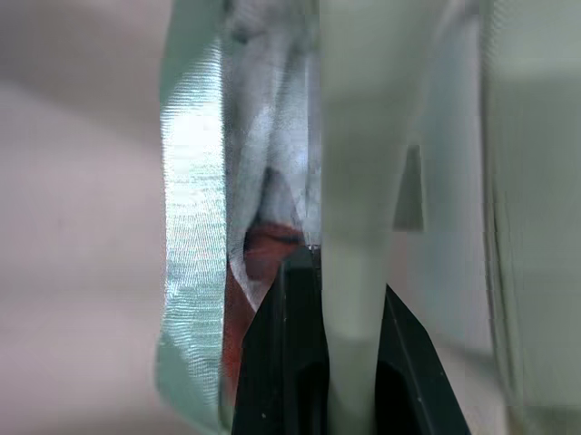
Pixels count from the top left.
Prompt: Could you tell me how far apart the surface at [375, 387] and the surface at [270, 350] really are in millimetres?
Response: 19

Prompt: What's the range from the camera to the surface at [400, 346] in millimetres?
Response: 62

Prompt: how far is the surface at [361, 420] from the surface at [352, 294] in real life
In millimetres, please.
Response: 21

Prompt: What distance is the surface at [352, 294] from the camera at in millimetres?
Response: 64

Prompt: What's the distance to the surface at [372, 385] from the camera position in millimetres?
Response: 60

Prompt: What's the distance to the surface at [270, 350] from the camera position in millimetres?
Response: 62

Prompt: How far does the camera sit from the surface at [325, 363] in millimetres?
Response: 58

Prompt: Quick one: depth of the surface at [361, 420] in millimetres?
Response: 59

